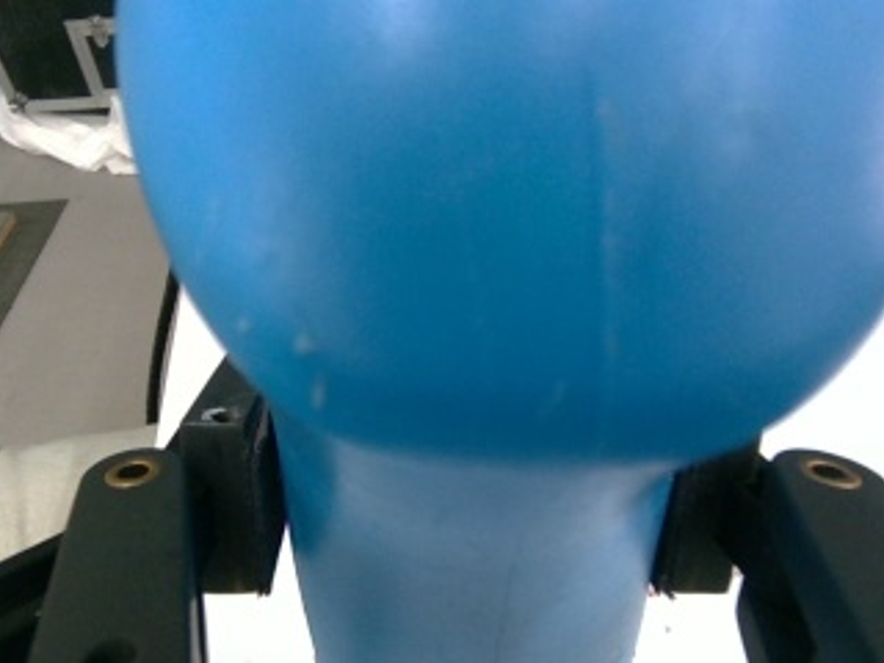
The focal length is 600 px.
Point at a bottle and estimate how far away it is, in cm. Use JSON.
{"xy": [520, 236], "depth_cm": 4.2}
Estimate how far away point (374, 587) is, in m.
0.073
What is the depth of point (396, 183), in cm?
4.2
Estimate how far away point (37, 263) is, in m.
1.451
